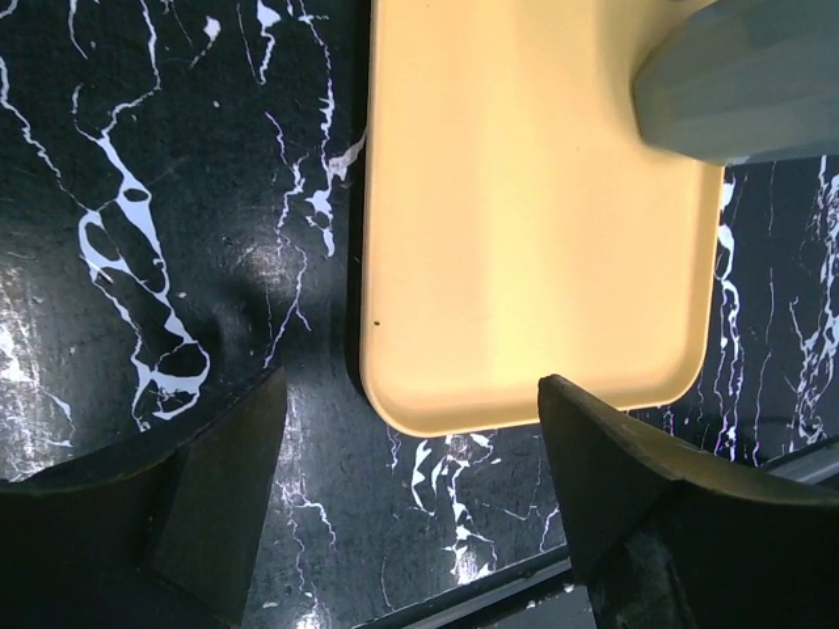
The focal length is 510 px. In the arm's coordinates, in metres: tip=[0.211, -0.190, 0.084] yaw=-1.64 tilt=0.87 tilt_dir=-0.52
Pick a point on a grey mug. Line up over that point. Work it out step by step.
Grey mug: at (747, 79)
Spot straight below the gripper: (333, 346)
Offset right in the image: about 0.152 m
Offset up in the image: about 0.114 m
Image right, in the arm's axes = (cos(yaw), sin(yaw)) = (cos(-1.64), sin(-1.64)) = (-0.069, -0.998)
Image up, in the arm's axes = (-sin(yaw), cos(yaw)) = (0.998, -0.069)
Move = offset right * image right + offset up * image up = 0.152 * (-0.069, -0.998) + 0.114 * (0.998, -0.069) = (0.103, -0.160) m
New position = tip + move = (0.211, -0.190) + (0.103, -0.160) = (0.314, -0.350) m
Distance to move = sqrt(0.103^2 + (-0.160)^2) = 0.190 m
Lined up to begin with (within 0.02 m)? 0.190 >= 0.02, so no
